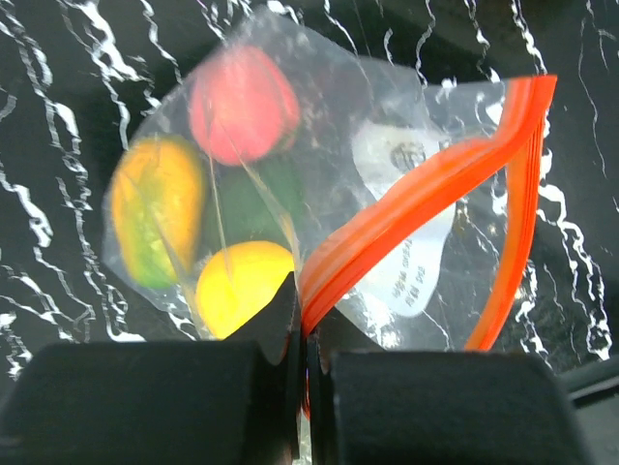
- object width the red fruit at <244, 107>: 0.085m.
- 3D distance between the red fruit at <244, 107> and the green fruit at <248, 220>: 0.089m.
